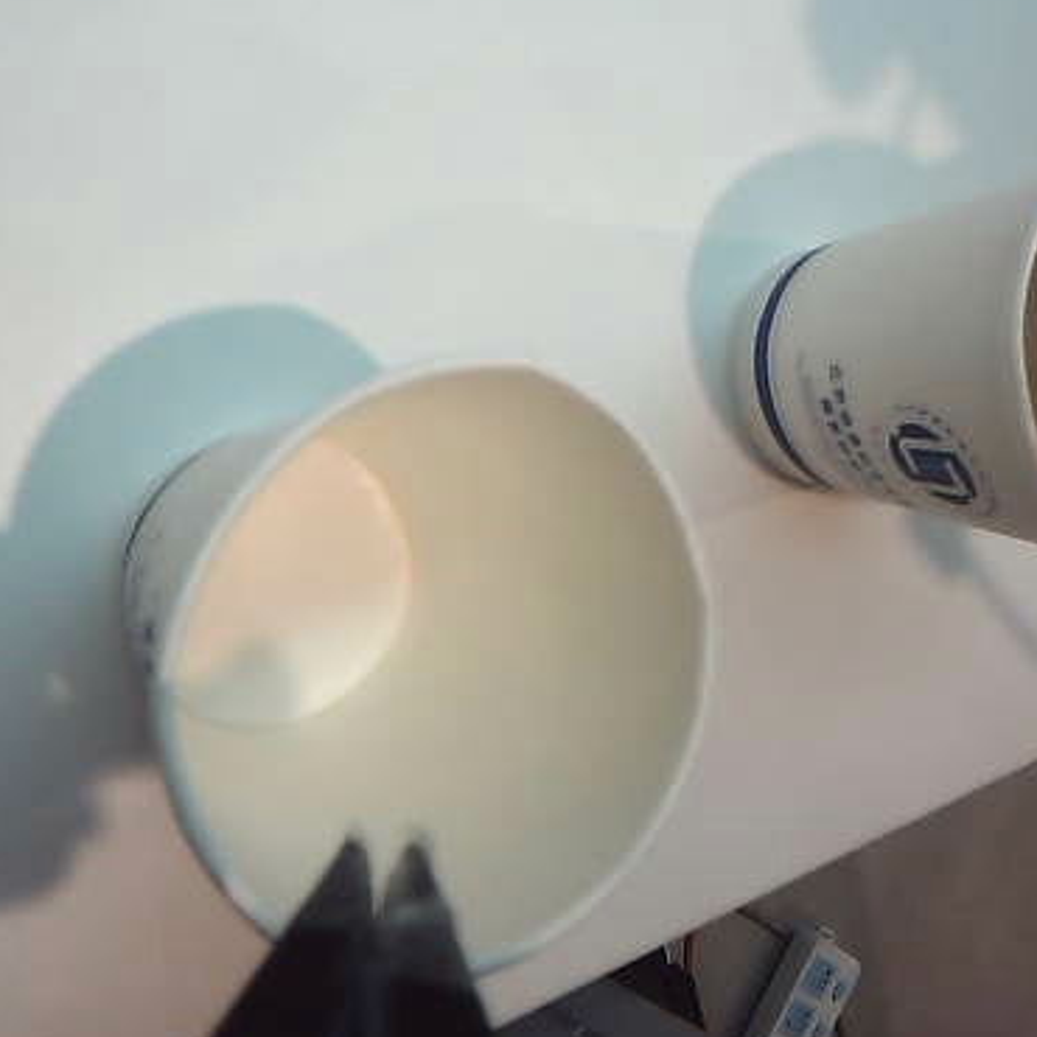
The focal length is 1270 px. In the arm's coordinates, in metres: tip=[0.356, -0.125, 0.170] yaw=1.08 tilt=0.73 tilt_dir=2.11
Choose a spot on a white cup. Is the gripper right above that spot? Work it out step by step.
White cup: at (413, 606)
Spot straight below the gripper: (109, 673)
Error right in the image ≈ 0.056 m
Error up in the image ≈ 0.010 m
Image right, in the arm's axes = (cos(yaw), sin(yaw)) = (cos(1.08), sin(1.08)) = (0.471, 0.882)
Image up, in the arm's axes = (-sin(yaw), cos(yaw)) = (-0.882, 0.471)
Move = error right × image right + error up × image up = 0.056 × (0.471, 0.882) + 0.010 × (-0.882, 0.471) = (0.018, 0.054) m
Target = tip + move = (0.356, -0.125) + (0.018, 0.054) = (0.374, -0.071) m
Distance to move = √(0.018² + 0.054²) = 0.057 m
Lined up (within 0.02 m)? 0.057 ≥ 0.02, so no
